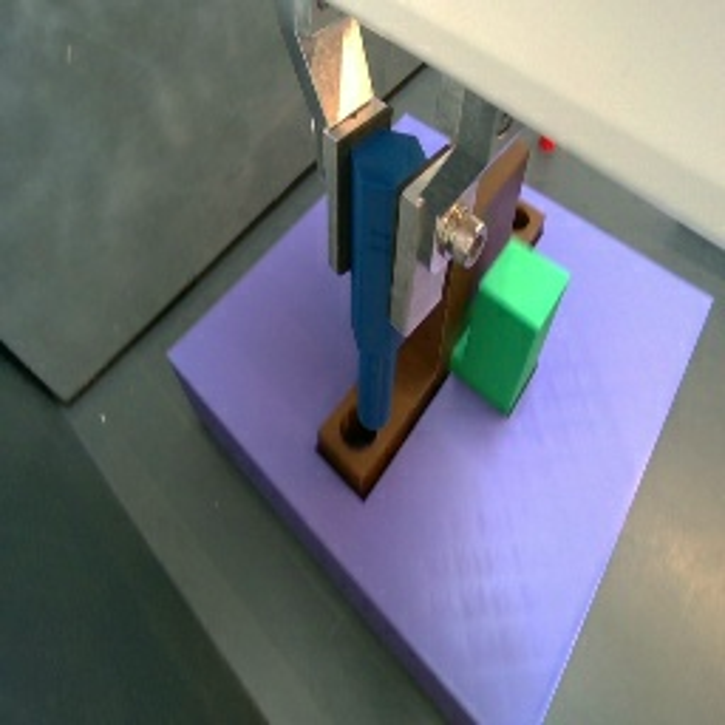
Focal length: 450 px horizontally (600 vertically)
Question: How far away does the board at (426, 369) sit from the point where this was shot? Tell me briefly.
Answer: Close to 23.4 cm.

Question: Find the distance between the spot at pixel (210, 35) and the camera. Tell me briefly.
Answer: I'd estimate 35.1 cm.

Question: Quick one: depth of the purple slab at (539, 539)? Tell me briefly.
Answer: About 20.3 cm.

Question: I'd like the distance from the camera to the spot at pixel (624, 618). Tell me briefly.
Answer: About 23.6 cm.

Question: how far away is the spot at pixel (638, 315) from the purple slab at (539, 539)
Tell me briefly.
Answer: I'd say 12.7 cm.

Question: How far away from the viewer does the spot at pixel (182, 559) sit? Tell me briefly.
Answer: About 26.0 cm from the camera.

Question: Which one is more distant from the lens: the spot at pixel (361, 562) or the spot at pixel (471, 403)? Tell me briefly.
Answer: That's the spot at pixel (471, 403).

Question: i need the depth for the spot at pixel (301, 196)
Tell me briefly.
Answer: Roughly 39.7 cm from the viewpoint.

